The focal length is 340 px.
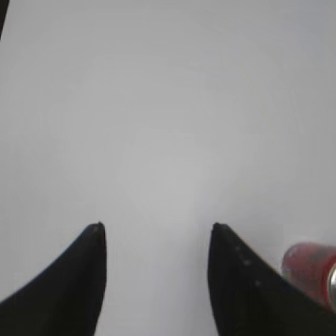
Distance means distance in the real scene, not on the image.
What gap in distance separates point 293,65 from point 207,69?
0.101 metres

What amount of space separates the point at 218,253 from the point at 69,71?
40.1 centimetres

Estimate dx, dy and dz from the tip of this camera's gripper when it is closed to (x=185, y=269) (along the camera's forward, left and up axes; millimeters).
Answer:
(268, -23, -81)

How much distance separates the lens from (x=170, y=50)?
1.436ft

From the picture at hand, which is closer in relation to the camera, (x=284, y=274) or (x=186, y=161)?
(x=284, y=274)

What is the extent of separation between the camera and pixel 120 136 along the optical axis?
42.3cm

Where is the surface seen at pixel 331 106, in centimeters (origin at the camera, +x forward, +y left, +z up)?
(40.7, -18.7, 7.0)

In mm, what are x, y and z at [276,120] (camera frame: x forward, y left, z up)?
(409, -127, 55)

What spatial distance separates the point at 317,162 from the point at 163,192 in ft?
0.575

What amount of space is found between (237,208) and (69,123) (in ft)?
0.758

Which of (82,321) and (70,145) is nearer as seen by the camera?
(82,321)

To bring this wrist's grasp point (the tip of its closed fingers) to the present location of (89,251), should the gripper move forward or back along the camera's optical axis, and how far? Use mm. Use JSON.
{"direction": "back", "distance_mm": 25}

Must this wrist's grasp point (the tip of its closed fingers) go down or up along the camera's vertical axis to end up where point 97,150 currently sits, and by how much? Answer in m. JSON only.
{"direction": "up", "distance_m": 0.053}

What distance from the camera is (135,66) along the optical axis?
1.439 ft

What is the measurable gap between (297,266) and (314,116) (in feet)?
0.590

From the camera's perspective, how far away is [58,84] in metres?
0.444

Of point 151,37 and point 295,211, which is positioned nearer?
point 295,211

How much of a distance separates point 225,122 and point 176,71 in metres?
0.090

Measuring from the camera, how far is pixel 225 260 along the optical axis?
98 mm

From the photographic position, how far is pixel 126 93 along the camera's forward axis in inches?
17.04

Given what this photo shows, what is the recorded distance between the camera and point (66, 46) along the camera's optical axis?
453mm

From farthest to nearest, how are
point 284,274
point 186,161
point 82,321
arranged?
point 186,161 → point 284,274 → point 82,321

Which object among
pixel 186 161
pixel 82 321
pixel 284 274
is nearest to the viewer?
pixel 82 321

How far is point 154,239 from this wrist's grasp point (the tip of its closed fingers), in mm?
281

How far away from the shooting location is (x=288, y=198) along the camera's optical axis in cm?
39.2

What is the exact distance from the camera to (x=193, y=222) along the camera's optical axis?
39.7 cm

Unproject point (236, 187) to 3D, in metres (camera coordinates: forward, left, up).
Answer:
(0.400, -0.078, -0.022)
